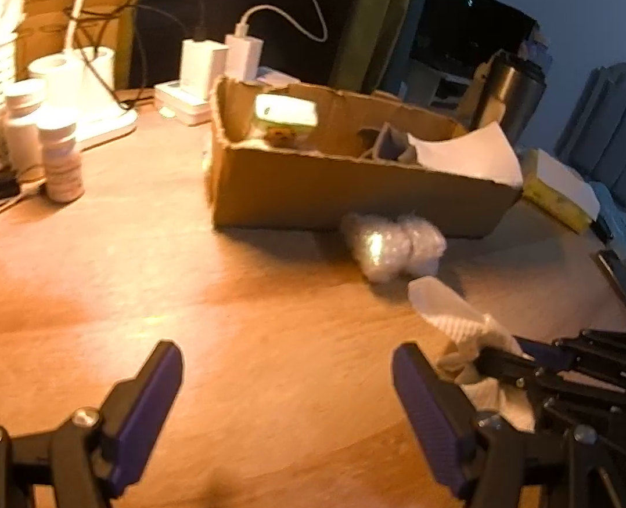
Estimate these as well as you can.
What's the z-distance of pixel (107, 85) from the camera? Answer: 10.1 inches.
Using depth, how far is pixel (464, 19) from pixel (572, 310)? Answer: 70.8 inches.
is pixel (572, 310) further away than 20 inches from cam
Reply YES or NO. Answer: NO.
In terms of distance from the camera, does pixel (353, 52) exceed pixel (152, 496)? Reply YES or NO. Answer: YES.
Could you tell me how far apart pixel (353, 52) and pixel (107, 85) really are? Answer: 31.2 inches.
